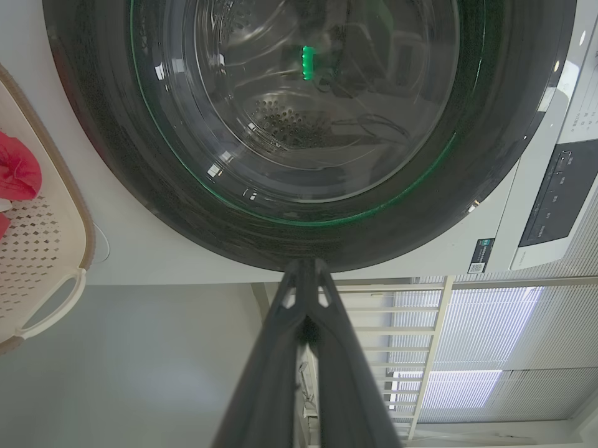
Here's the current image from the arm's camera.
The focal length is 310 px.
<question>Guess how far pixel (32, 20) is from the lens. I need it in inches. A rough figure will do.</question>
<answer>13 in.</answer>
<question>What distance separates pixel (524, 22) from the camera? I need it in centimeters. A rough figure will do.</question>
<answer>25 cm.</answer>
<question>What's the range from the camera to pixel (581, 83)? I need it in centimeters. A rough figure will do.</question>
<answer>31 cm.</answer>
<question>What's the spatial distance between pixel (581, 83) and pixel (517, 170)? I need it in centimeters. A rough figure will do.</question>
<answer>11 cm.</answer>
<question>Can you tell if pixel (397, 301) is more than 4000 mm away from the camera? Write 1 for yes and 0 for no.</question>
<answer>0</answer>
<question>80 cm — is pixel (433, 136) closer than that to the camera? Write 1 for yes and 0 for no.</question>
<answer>1</answer>
